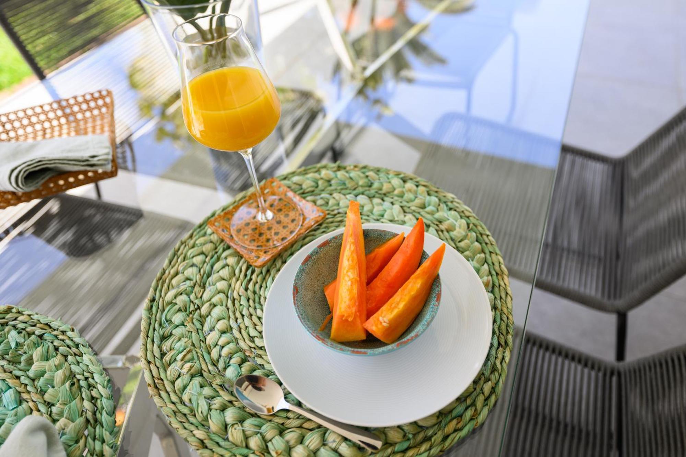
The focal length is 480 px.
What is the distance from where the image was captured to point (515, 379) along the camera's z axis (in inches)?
21.5

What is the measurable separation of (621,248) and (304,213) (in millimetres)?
669

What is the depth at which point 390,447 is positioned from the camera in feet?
1.47

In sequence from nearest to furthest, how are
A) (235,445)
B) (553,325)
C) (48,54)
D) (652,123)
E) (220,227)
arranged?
1. (235,445)
2. (220,227)
3. (48,54)
4. (553,325)
5. (652,123)

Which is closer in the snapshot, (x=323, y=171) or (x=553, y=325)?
(x=323, y=171)

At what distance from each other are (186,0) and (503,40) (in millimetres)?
718

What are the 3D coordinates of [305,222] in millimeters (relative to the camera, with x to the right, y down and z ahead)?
(-50, -8, 637)

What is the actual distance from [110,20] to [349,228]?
0.93 meters

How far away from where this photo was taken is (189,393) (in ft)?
1.62

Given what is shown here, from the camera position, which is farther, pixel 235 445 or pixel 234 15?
pixel 234 15

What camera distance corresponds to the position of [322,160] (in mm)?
793

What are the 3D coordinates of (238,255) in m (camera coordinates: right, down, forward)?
(-0.13, 0.03, 0.62)

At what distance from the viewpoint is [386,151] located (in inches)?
32.9

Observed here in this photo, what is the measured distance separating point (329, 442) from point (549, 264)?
66 centimetres

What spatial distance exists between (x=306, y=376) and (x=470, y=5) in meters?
1.04

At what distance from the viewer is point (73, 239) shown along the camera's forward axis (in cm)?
71

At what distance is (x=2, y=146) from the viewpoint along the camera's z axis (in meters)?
0.72

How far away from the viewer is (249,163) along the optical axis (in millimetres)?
625

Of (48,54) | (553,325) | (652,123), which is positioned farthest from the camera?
(652,123)

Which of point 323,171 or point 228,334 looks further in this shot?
point 323,171

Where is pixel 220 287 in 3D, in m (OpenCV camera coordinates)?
(-0.15, 0.07, 0.58)

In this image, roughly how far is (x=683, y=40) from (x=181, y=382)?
8.23 feet

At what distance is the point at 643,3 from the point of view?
7.86 ft
